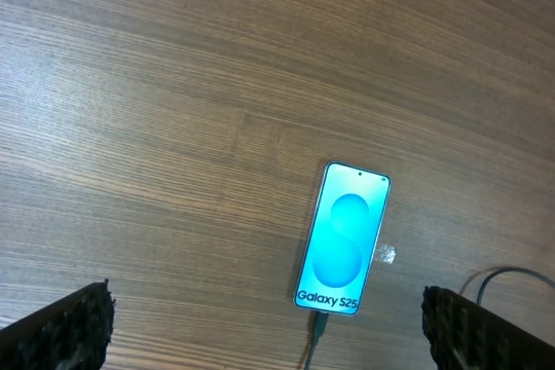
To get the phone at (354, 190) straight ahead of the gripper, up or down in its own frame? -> Move down.
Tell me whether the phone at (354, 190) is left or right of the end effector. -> Confirmed: right.
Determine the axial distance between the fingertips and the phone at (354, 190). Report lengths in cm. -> Still 22.2 centimeters.
